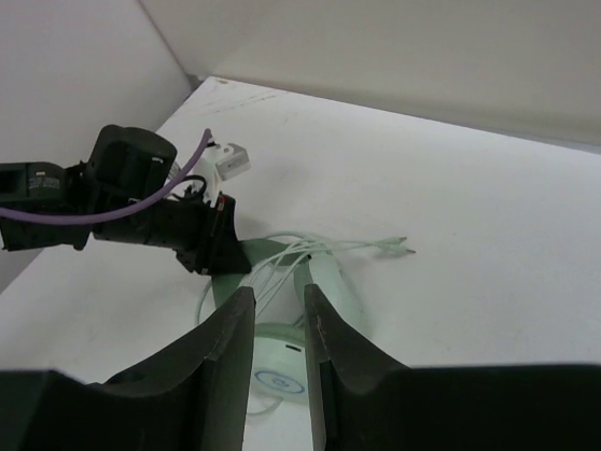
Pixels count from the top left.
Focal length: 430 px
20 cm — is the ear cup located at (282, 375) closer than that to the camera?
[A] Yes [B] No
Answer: [B] No
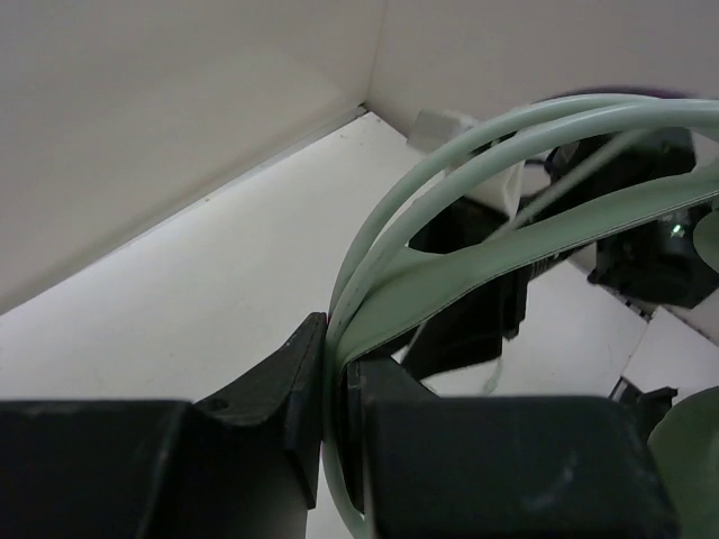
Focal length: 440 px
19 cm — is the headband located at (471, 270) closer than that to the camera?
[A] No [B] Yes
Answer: [B] Yes
